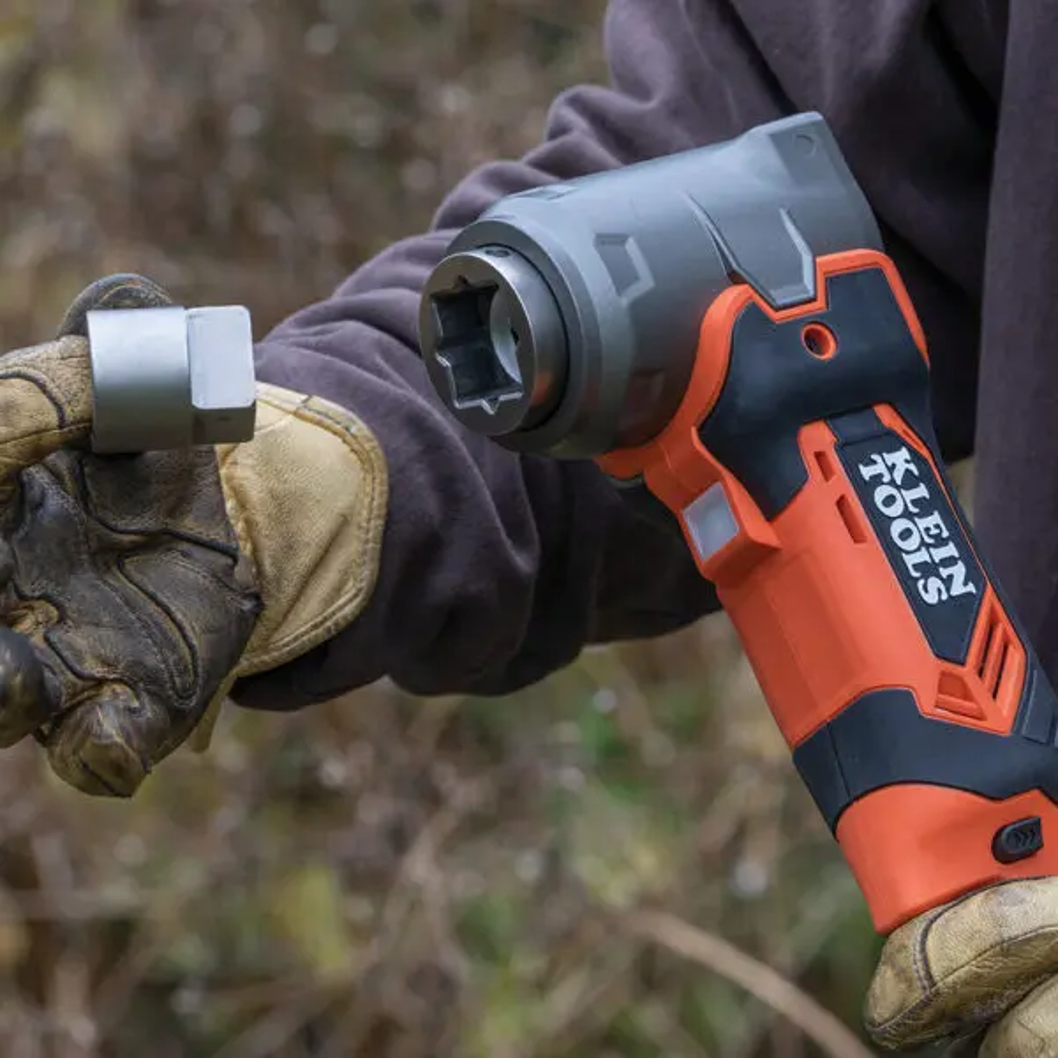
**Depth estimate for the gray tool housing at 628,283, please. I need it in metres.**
0.844 metres

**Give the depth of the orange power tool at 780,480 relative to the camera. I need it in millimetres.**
850 millimetres

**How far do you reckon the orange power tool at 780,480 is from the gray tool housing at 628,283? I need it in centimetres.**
6.9 centimetres

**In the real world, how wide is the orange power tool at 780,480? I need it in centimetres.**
9.6 centimetres

